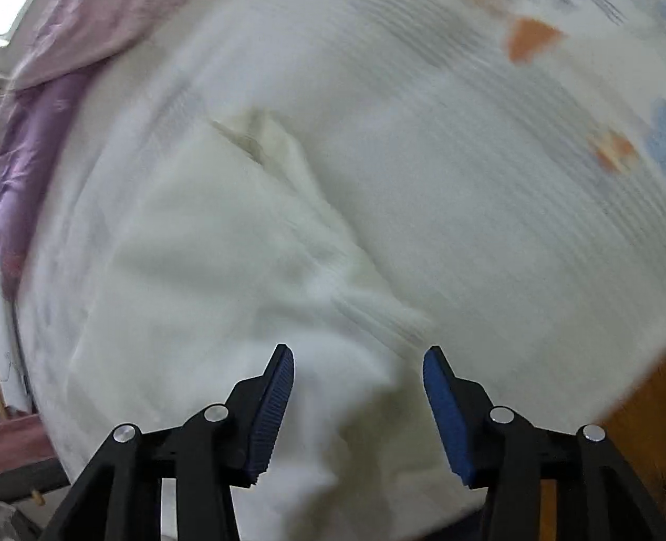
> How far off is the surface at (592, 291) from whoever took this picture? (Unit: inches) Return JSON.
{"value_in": 8.1}
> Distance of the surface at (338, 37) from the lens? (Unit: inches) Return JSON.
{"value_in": 11.3}
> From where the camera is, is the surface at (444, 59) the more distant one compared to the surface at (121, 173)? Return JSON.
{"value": false}
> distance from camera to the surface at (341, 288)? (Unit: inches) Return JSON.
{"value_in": 10.6}
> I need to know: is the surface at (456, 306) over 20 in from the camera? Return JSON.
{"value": false}
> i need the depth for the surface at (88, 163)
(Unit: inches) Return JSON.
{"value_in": 18.2}
